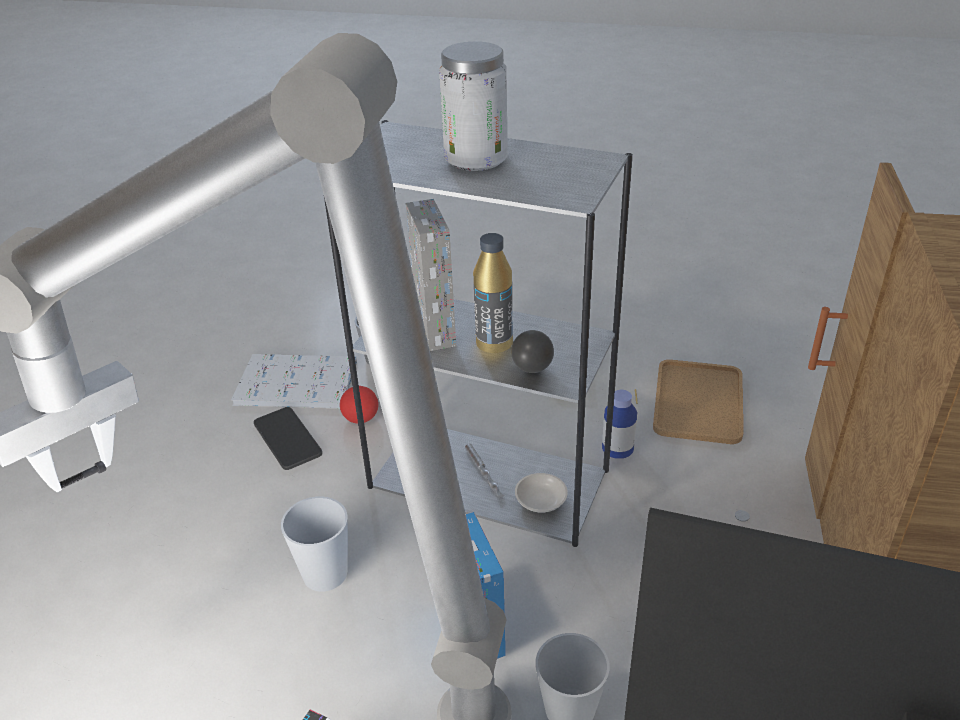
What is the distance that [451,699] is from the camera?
1044 millimetres

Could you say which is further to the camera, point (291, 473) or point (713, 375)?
point (713, 375)

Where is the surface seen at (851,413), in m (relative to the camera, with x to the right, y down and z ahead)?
(0.495, 0.071, 1.205)

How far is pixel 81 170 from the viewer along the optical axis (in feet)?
7.86

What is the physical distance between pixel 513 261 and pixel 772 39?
1674mm

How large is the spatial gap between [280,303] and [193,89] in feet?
4.38

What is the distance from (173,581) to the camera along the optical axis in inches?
50.58

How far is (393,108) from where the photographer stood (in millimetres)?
2670

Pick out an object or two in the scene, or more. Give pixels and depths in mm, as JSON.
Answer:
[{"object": "bottle", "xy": [493, 296], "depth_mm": 1183}]

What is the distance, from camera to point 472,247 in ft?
6.59

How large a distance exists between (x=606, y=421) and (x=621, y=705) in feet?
1.38

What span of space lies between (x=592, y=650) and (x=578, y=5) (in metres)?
2.70

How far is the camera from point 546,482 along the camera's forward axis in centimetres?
139.9

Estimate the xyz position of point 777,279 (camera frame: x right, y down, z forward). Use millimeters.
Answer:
(614, -166, 1864)

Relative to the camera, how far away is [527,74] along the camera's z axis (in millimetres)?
2861

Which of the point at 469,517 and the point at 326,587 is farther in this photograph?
the point at 326,587

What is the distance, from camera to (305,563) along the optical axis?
3.994 feet

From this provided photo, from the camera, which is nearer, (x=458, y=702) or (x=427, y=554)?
(x=427, y=554)
